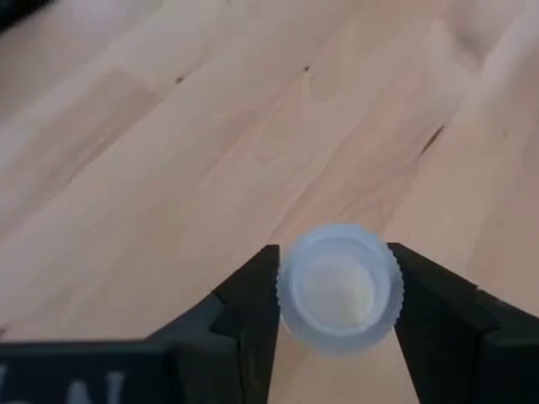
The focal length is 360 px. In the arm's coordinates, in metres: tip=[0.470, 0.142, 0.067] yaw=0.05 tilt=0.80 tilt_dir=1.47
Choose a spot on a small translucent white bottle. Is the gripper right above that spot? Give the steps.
Small translucent white bottle: pixel (339, 275)
Spot straight below the gripper: (340, 261)
Gap right in the image ≈ -0.003 m
Gap up in the image ≈ -0.008 m
Image right, in the arm's axes = (cos(yaw), sin(yaw)) = (cos(0.05), sin(0.05)) = (0.999, 0.050)
Image up, in the arm's axes = (-sin(yaw), cos(yaw)) = (-0.050, 0.999)
Move = gap right · image right + gap up · image up = -0.003 · (0.999, 0.050) + (-0.008) · (-0.050, 0.999) = (-0.003, -0.008) m
Target = tip + move = (0.470, 0.142) + (-0.003, -0.008) = (0.467, 0.134) m
Distance to move = √((-0.003)² + (-0.008)²) = 0.009 m
Lined up (within 0.02 m)? 0.009 < 0.02, so yes
